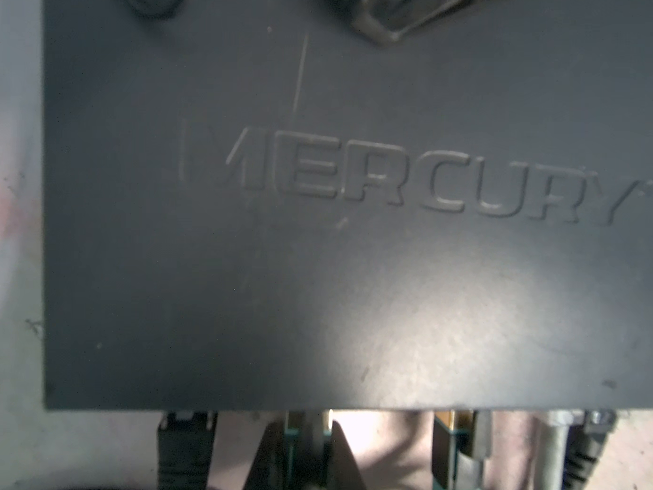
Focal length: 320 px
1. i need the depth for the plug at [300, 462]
about 3.2 in
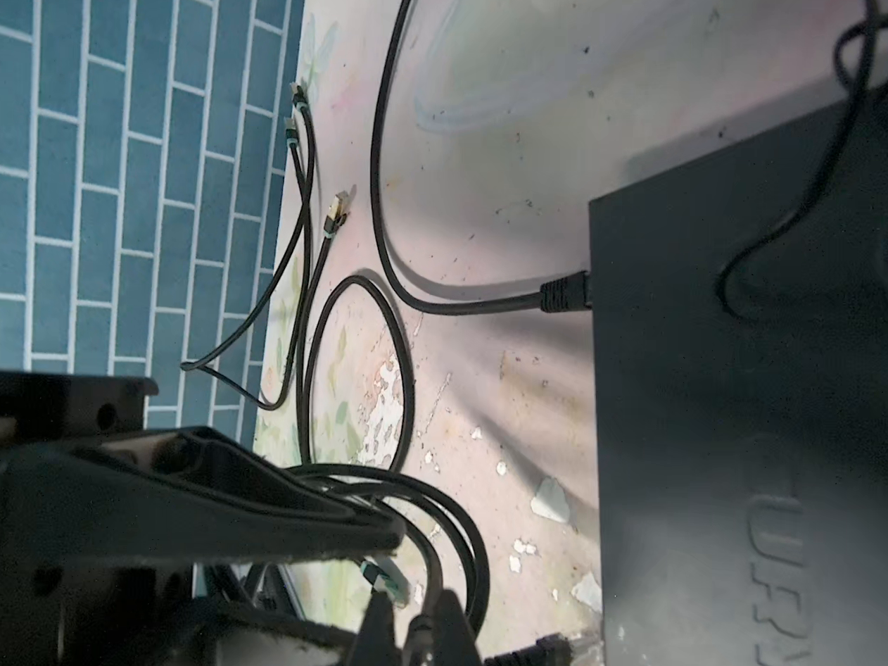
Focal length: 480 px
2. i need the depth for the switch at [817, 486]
about 4.3 in
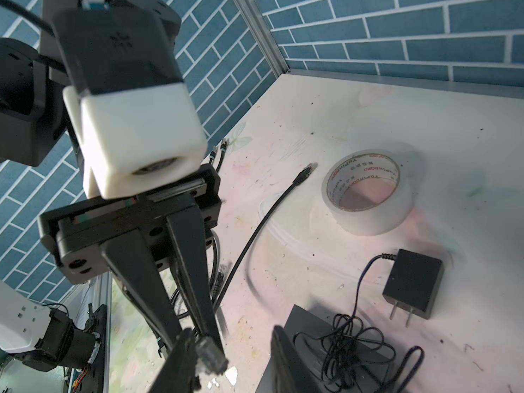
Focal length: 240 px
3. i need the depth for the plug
about 3.9 in
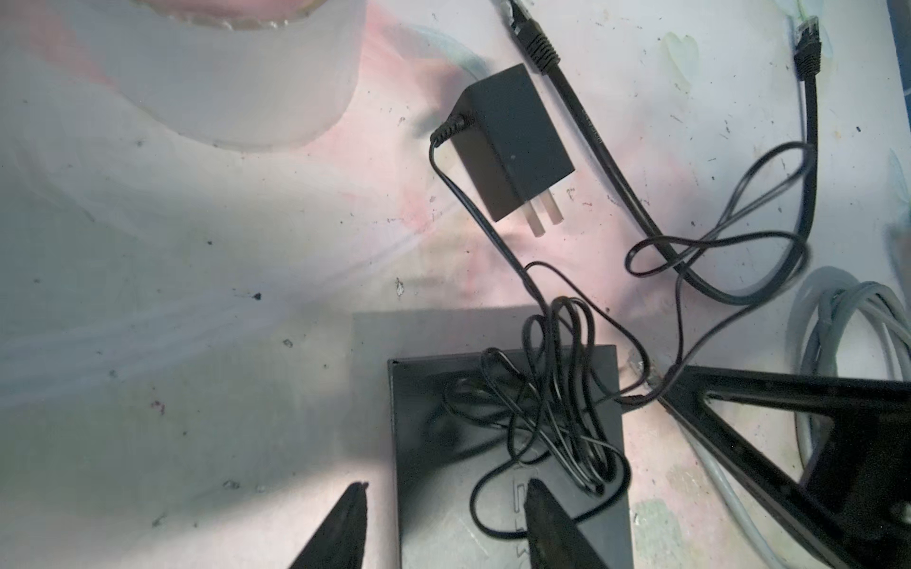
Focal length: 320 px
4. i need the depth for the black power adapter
about 5.2 in
